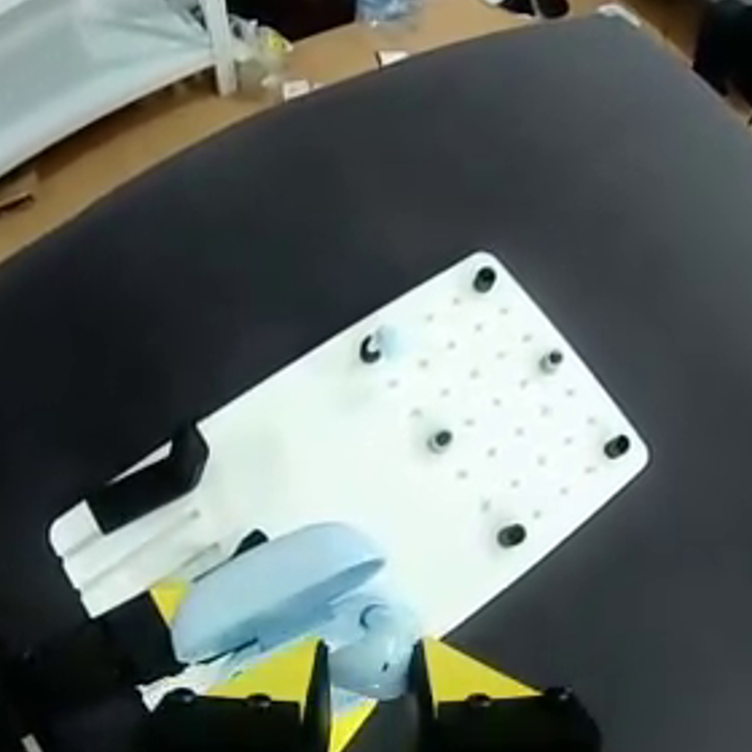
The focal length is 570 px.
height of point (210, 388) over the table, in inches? About 0.0 inches.
